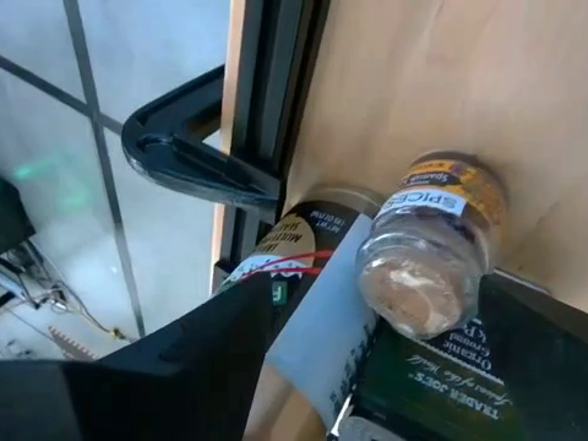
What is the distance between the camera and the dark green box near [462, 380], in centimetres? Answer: The camera is 12.7 centimetres from the dark green box near [462, 380].
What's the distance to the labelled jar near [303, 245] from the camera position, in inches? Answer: Close to 5.8 inches.
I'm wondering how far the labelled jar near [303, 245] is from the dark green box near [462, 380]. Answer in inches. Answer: Somewhere around 2.8 inches.
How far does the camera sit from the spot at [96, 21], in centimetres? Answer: Close to 139.0 centimetres.
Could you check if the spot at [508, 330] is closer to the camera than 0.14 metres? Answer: yes
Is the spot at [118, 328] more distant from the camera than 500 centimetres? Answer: no
